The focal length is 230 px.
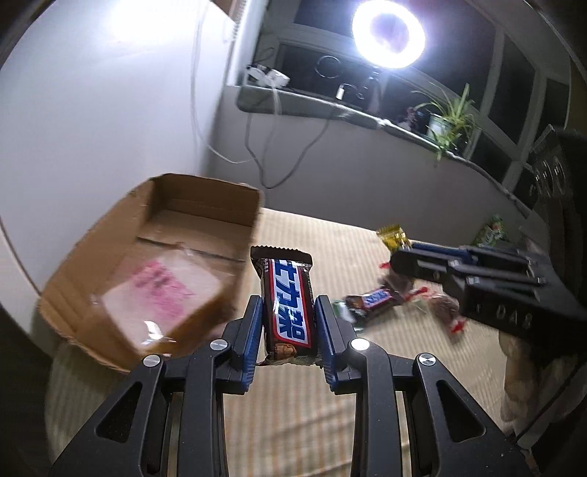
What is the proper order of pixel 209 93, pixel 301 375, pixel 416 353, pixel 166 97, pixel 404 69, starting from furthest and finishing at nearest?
pixel 404 69 → pixel 209 93 → pixel 166 97 → pixel 416 353 → pixel 301 375

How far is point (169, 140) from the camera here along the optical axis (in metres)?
0.338

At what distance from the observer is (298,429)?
0.451 ft

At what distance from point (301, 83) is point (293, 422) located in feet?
4.969

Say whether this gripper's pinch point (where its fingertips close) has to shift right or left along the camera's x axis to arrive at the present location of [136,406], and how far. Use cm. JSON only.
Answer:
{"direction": "left", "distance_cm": 4.6}

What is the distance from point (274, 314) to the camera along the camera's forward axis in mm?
111

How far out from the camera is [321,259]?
0.313 m

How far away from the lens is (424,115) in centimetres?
107.6

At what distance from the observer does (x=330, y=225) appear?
38.8 centimetres

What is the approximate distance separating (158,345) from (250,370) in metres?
0.107

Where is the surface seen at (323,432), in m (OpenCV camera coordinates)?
(0.029, 0.157, 0.138)

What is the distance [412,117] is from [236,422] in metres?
1.567

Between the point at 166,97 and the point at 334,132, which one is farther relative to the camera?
the point at 334,132

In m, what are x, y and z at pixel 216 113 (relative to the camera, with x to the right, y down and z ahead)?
(-0.207, -0.371, 0.542)

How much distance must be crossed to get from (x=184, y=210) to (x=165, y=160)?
0.121 m

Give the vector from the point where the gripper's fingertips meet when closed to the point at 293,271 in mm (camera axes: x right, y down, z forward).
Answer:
(3, -18, 2)

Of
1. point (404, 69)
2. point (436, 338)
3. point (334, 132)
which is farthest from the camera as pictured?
point (404, 69)

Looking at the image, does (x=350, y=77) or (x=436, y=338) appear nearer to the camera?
(x=436, y=338)

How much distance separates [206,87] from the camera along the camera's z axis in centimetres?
40.7

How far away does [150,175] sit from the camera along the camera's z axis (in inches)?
12.13

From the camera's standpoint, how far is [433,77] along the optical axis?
0.952 meters

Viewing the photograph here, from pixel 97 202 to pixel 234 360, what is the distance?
0.247m

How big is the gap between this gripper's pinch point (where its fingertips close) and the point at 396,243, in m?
0.091

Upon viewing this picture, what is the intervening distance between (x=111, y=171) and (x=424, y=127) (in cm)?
157.2

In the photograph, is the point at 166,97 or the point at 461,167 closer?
the point at 166,97

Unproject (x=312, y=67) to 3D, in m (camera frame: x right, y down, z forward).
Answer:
(0.144, -1.077, 1.066)

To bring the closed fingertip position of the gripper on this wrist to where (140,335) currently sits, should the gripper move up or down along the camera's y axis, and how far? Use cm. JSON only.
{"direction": "down", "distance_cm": 3.5}
